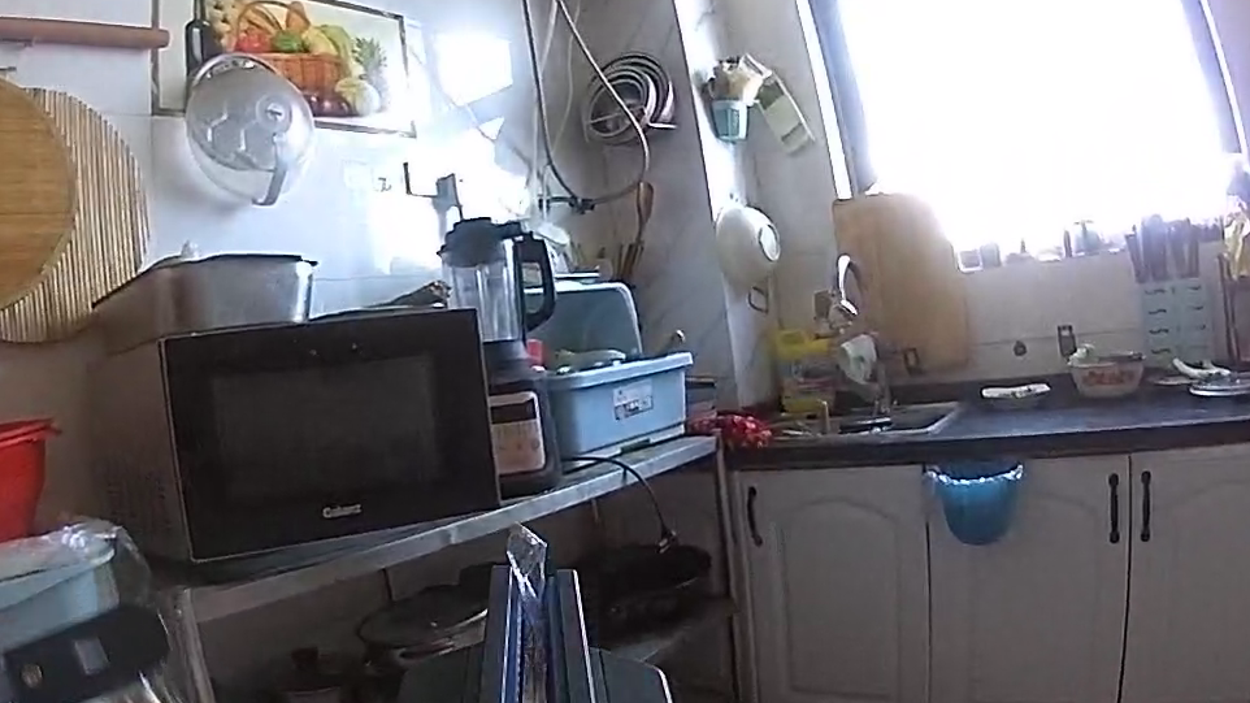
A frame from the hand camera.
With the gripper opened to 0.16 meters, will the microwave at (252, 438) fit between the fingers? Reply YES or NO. NO
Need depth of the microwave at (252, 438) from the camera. That's 865 millimeters.
